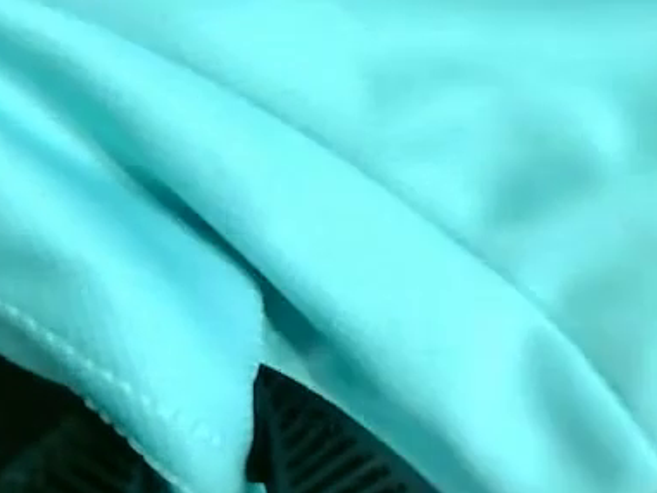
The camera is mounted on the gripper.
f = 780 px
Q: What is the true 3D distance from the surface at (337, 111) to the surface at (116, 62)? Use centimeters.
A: ~3.5 cm
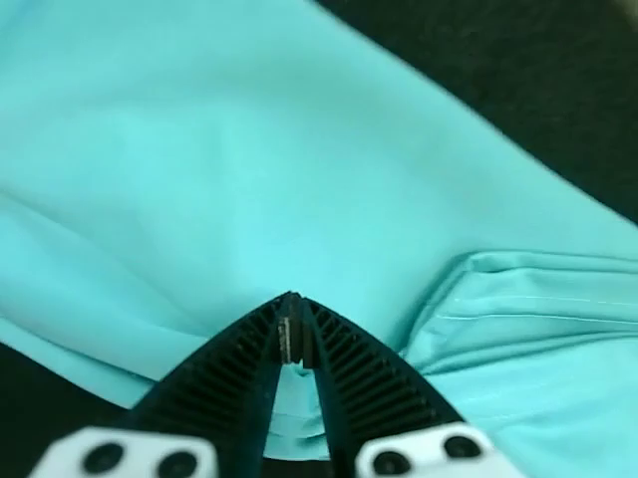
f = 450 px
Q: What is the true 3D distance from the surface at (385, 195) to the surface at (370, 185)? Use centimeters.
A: ~0.6 cm
